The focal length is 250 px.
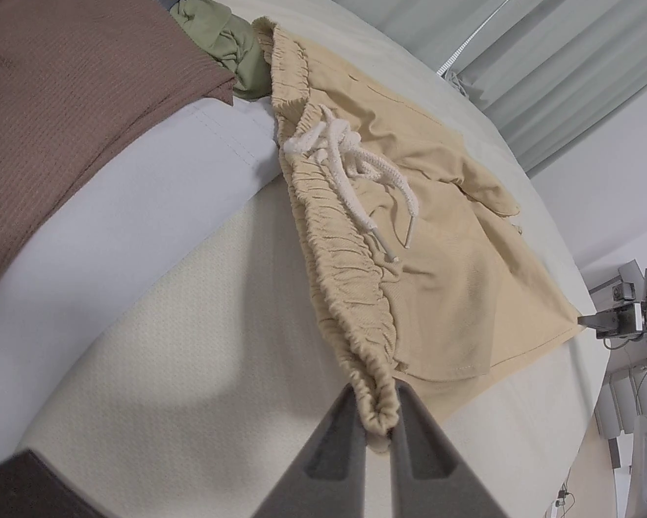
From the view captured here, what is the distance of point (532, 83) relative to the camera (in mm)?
979

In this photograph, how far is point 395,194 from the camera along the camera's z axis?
0.539 ft

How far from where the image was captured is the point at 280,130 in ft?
0.50

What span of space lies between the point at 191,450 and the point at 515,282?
33.9 cm

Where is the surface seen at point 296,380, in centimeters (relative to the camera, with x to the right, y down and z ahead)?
(-1.5, 5.9, 11.9)

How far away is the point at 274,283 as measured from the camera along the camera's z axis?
0.459 feet

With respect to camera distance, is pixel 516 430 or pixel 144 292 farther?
pixel 516 430

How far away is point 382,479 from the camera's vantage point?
4.19 inches

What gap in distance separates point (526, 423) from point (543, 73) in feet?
5.84

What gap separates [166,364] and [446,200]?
248 mm

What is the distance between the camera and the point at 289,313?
0.445 feet

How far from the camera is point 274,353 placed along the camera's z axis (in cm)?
12.1

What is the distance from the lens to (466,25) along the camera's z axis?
0.77m

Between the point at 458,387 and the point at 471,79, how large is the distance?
154.7cm

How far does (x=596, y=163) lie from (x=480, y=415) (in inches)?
90.49

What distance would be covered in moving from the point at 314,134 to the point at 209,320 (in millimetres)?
111

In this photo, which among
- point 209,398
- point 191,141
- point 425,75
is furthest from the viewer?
point 425,75

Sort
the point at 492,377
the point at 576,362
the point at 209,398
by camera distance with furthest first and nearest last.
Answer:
the point at 576,362 > the point at 492,377 > the point at 209,398

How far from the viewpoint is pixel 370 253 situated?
0.401ft

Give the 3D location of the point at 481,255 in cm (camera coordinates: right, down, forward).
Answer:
(14.6, -0.3, 20.8)

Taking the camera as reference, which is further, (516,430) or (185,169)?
(516,430)

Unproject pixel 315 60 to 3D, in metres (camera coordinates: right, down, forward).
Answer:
(-0.012, -0.156, 0.170)

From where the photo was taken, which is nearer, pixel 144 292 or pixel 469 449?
pixel 144 292
